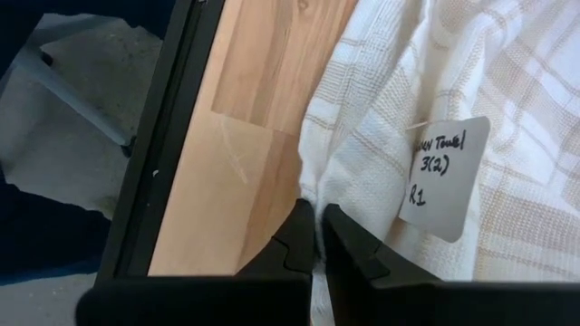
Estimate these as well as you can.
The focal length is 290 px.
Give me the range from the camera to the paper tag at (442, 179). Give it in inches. Its depth is about 4.0 inches.
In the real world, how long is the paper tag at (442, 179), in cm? Approximately 4.0 centimeters.
